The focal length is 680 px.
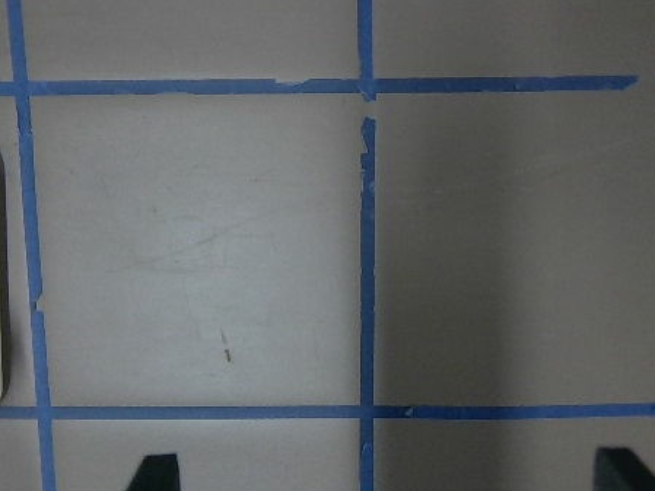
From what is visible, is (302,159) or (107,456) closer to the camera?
(302,159)

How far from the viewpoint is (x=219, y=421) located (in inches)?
20.15

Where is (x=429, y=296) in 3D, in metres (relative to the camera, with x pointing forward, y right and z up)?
(0.491, 0.074, -0.037)

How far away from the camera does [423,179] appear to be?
475 mm

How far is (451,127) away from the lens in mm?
468

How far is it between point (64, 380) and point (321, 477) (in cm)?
20.5

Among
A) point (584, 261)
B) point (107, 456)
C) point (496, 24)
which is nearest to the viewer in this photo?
point (496, 24)

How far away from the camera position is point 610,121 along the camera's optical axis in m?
0.466

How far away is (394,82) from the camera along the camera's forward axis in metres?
0.463

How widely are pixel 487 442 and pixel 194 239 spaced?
10.43 inches

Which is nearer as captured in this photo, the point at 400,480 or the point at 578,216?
the point at 578,216

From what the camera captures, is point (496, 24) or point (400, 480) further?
point (400, 480)

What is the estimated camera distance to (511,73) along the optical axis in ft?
1.511

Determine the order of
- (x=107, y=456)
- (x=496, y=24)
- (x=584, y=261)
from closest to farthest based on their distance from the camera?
1. (x=496, y=24)
2. (x=584, y=261)
3. (x=107, y=456)

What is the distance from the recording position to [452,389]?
505mm

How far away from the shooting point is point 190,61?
46.2 cm

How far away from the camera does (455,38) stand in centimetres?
45.6

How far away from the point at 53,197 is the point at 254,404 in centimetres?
20.9

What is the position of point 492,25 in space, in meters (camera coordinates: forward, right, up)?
(0.455, 0.112, 0.150)

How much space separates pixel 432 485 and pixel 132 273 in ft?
0.905

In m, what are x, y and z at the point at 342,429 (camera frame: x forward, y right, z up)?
(0.511, 0.011, -0.137)

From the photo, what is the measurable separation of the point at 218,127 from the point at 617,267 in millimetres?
302

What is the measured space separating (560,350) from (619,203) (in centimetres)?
11.4
